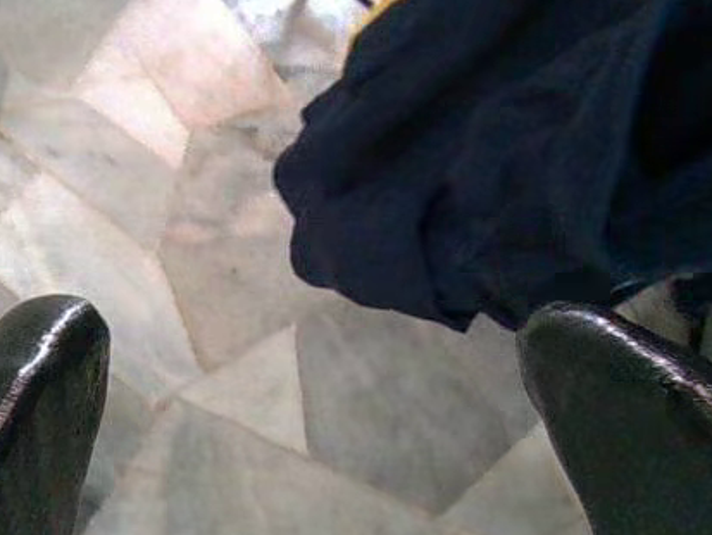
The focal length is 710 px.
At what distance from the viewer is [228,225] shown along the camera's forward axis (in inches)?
35.48

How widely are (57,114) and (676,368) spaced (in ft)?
2.939

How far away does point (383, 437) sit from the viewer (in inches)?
34.82

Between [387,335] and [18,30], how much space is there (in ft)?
2.068

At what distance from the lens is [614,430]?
0.085 m

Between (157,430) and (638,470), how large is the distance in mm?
730

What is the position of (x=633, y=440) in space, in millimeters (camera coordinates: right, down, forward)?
(31, 19, 81)

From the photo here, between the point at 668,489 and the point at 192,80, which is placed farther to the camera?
the point at 192,80

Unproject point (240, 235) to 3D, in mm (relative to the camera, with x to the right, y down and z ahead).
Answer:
(-152, -41, 904)

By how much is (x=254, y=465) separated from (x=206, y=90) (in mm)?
528

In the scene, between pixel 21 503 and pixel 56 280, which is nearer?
pixel 21 503

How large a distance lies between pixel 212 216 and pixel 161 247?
0.089 m

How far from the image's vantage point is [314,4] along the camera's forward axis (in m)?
1.207

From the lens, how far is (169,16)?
1.023 meters

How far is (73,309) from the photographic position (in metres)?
0.088

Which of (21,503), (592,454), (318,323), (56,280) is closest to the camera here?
(21,503)

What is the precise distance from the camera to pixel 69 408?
0.079 meters

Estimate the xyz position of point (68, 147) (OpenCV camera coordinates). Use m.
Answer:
(-0.355, -0.148, 0.835)

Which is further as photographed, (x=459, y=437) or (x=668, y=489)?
(x=459, y=437)

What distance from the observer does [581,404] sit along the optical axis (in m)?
0.092

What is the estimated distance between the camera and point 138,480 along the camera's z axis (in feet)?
2.344

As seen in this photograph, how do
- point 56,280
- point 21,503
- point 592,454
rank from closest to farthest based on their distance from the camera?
point 21,503, point 592,454, point 56,280

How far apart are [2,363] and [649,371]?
7.1 centimetres
